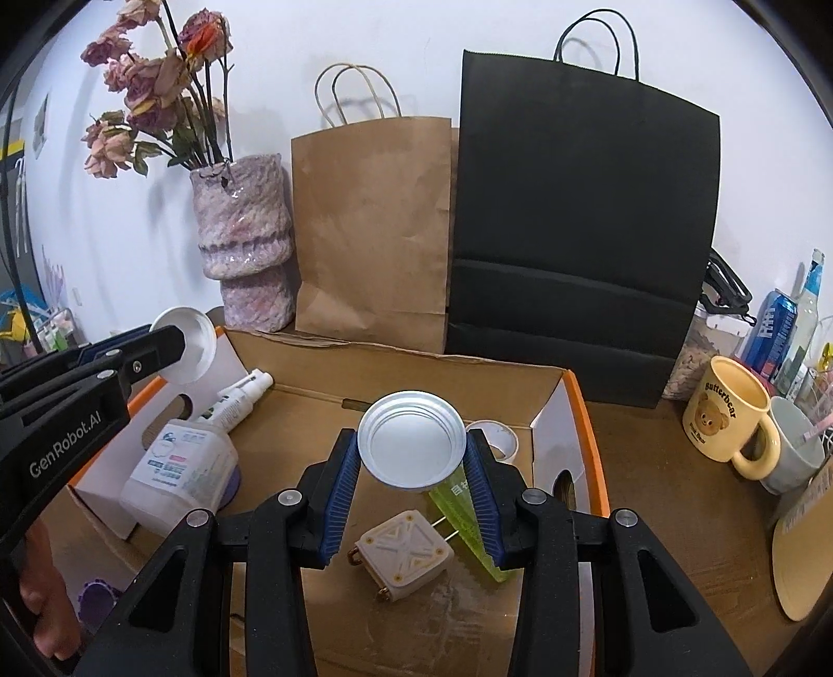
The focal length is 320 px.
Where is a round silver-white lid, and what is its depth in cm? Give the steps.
Position in the image: (412, 440)
Edges: (357, 441), (466, 441)
Apparent span = 466 - 357 = 109 px
Real span ~ 3.9 cm
Distance = focal length * real span / apparent span = 320 * 3.9 / 109 = 11.4 cm
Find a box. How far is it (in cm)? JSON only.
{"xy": [417, 365], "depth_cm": 25.3}
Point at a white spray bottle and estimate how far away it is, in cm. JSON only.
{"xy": [237, 399], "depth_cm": 25.6}
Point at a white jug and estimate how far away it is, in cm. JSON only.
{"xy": [180, 469], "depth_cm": 14.9}
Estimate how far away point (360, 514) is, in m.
0.20
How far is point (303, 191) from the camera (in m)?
0.34
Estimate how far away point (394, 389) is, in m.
0.27
